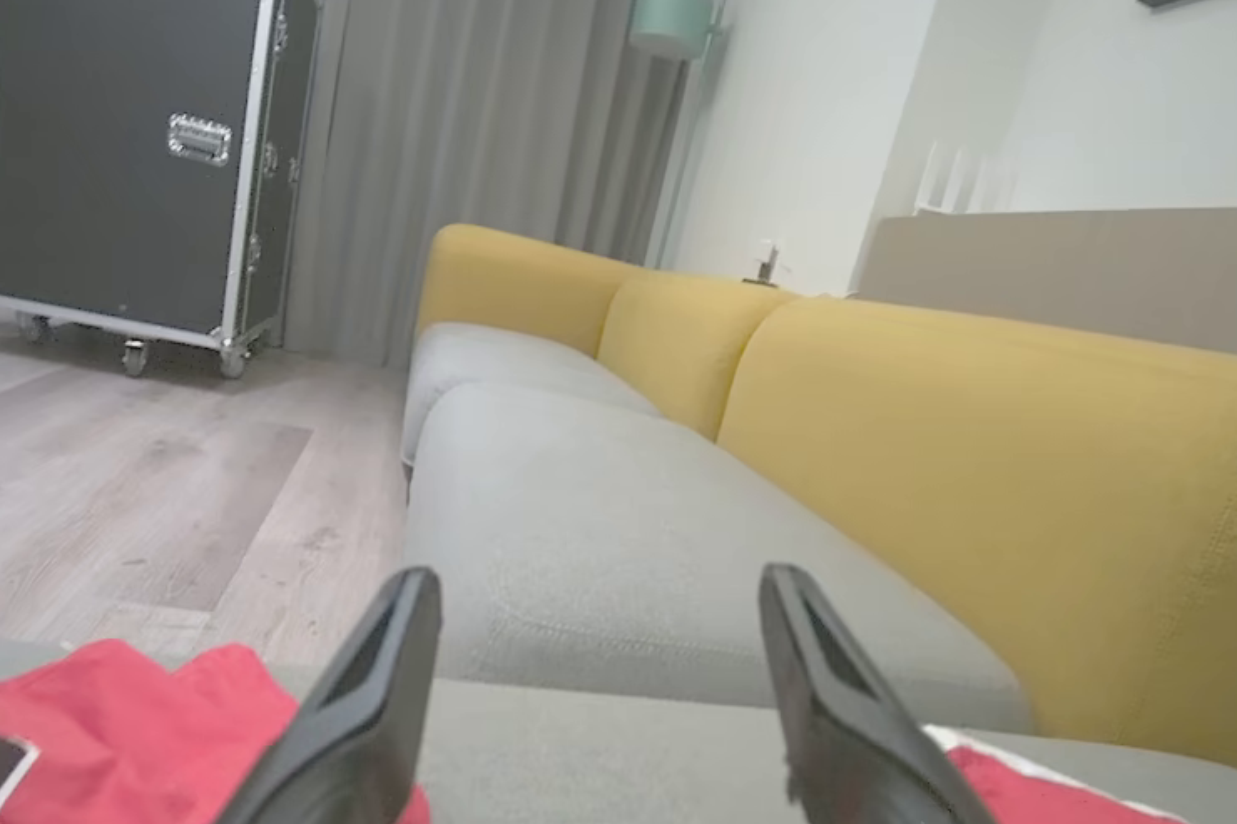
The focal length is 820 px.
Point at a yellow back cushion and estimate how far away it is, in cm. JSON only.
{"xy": [1162, 505], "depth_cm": 73.4}
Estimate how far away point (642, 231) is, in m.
3.67
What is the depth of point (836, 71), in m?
2.16
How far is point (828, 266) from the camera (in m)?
2.04
